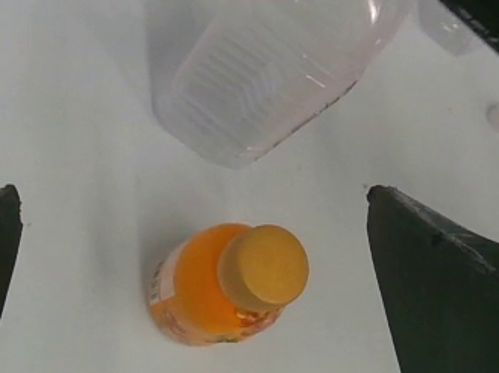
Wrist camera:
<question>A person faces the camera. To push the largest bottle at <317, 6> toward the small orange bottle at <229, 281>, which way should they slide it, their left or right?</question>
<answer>Right.</answer>
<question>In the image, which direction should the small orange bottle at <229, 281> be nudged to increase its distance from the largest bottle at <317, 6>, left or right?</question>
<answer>Left.</answer>
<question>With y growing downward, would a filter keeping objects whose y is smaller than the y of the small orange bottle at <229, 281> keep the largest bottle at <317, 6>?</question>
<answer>Yes.</answer>
